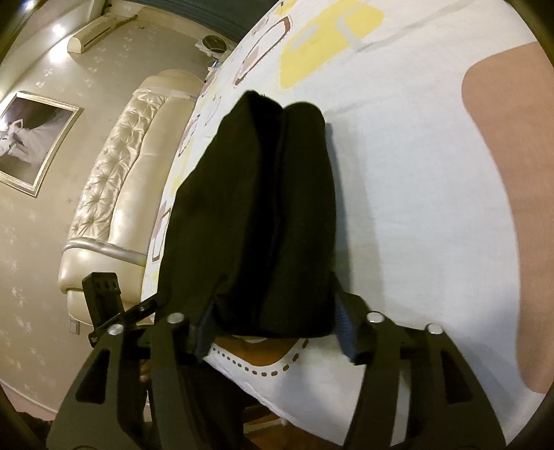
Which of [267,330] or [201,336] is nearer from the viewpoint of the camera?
[201,336]

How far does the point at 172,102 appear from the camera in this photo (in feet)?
4.225

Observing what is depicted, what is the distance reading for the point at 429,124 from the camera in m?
0.085

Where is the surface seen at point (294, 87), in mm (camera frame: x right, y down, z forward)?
(21, -161, 214)

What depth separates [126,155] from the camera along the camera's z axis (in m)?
1.068

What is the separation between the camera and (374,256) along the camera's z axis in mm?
99

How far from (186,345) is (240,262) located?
51 millimetres

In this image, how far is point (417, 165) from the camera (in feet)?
0.293

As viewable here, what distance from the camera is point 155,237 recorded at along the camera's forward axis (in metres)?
0.860

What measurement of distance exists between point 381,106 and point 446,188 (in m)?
0.075

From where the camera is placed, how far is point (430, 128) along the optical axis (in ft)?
0.276

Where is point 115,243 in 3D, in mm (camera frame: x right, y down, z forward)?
(-858, 108, 885)

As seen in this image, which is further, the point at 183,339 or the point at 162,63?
the point at 162,63

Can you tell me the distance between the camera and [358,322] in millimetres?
70

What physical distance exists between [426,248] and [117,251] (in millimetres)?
1209

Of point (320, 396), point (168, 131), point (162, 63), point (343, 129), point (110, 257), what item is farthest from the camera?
point (162, 63)

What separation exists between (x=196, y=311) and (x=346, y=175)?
4.48 inches
